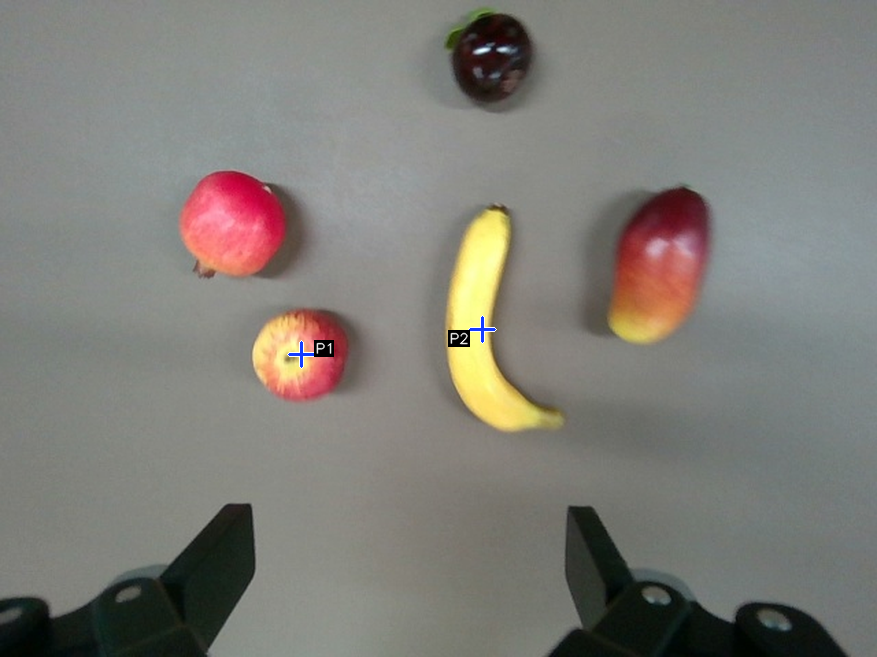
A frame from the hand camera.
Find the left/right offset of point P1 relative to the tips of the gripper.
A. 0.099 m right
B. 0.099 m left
B
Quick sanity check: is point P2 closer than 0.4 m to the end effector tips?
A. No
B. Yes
B
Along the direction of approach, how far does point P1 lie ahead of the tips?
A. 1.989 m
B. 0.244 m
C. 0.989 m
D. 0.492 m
B
